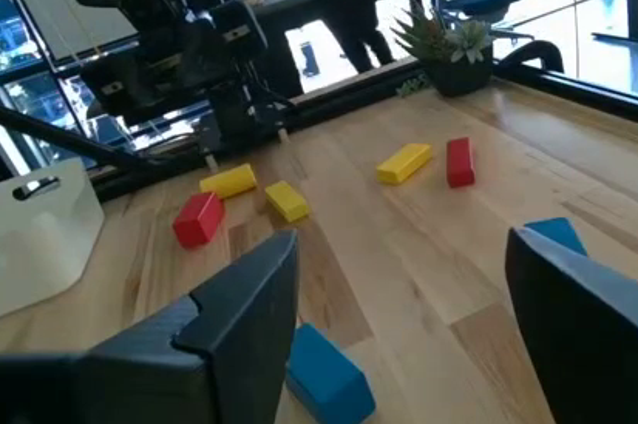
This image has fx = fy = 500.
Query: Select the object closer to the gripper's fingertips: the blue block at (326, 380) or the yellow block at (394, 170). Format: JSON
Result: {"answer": "blue block"}
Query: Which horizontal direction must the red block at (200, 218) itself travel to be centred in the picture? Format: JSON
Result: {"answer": "right"}
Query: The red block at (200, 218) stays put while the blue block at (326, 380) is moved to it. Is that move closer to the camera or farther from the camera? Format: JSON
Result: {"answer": "farther"}
